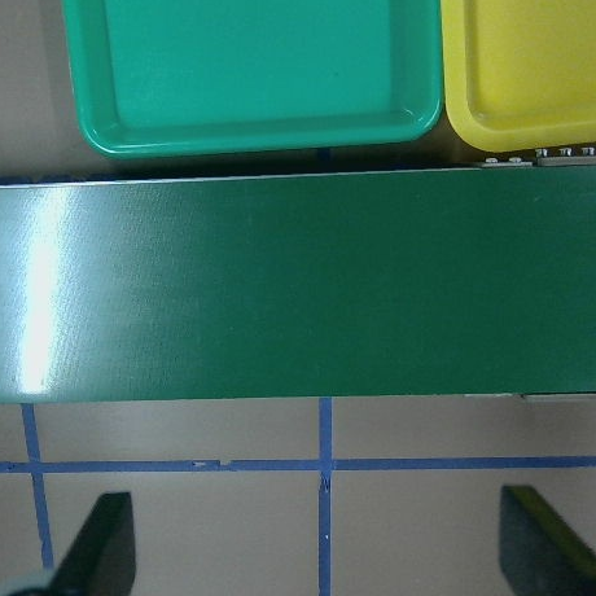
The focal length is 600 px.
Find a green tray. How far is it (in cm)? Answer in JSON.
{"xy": [209, 64], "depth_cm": 42.7}
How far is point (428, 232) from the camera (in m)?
0.383
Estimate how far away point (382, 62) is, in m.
0.424
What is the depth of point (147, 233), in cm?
39.1
